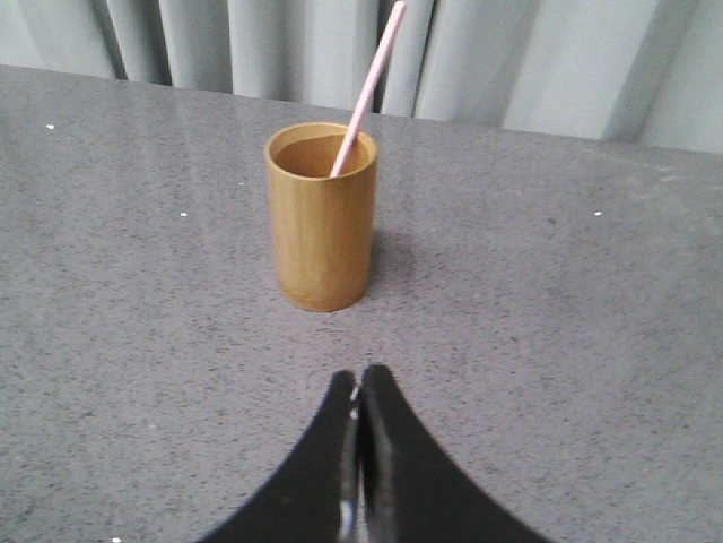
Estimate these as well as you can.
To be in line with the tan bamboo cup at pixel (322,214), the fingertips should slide 2.9 cm left.
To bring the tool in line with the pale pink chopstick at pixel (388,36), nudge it right.
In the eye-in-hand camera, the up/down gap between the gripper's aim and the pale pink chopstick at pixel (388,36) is 7.9 cm up.
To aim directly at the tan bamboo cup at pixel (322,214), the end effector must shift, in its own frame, down.
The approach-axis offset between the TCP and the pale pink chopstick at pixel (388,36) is 32.9 cm.
